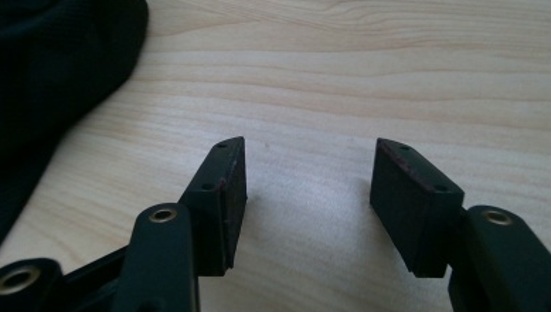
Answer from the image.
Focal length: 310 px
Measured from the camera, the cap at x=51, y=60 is 11.8 cm away.
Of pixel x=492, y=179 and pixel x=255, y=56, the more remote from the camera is pixel x=255, y=56.
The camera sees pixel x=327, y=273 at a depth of 10.1 cm.
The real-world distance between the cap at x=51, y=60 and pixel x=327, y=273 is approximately 12.8 cm.
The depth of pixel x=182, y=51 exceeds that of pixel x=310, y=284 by 5.8 cm.
